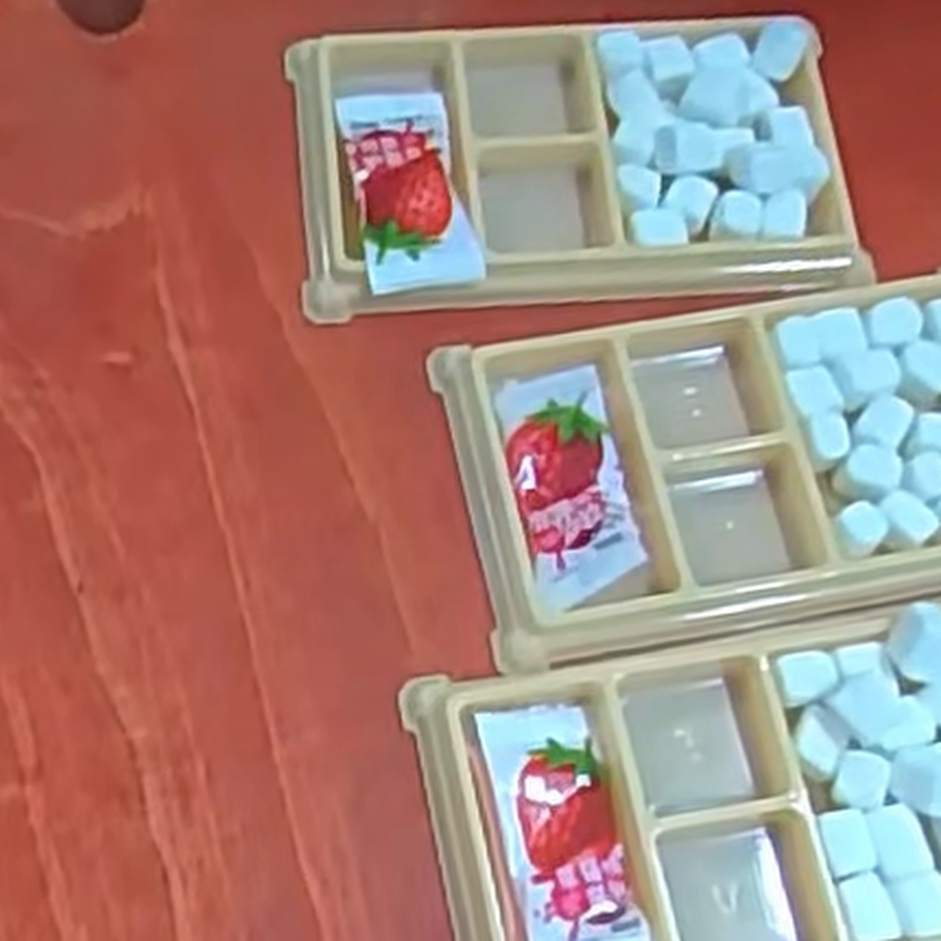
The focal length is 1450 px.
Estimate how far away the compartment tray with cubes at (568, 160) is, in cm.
36.0
